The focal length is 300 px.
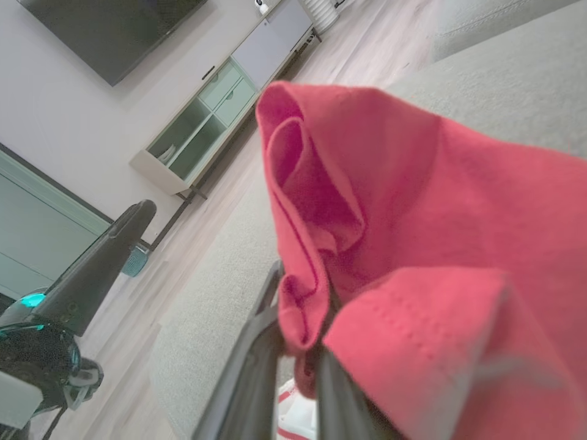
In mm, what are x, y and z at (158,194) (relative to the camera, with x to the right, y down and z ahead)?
(-1001, -186, 2258)

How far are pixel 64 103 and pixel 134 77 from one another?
49.2 cm

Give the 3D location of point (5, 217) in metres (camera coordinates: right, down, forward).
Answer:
(-1.777, -0.020, 1.809)

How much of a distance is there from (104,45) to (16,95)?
1.985ft

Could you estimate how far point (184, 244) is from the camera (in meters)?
1.86

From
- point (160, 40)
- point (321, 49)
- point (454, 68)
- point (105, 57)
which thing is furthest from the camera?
point (321, 49)

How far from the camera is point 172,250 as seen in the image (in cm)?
198.2

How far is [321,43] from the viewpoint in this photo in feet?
9.36

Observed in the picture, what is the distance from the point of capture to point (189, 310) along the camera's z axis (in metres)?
0.38

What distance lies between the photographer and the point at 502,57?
10.29 inches

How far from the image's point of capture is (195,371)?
29.5 centimetres

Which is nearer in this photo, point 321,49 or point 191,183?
point 191,183

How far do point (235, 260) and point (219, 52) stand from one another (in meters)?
2.73

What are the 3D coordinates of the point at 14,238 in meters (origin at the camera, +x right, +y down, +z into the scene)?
(-1.751, 0.114, 1.841)

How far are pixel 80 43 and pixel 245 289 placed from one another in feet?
7.69

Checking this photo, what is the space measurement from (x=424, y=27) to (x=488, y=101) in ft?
5.11

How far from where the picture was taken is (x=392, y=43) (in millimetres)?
1613

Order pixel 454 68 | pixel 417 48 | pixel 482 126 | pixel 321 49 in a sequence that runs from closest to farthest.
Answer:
pixel 482 126, pixel 454 68, pixel 417 48, pixel 321 49

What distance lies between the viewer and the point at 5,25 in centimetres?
171.7

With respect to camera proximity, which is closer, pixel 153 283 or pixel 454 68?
pixel 454 68

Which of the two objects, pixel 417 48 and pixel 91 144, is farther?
pixel 91 144

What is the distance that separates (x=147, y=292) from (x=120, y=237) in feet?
6.02

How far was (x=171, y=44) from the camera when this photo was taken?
7.746ft
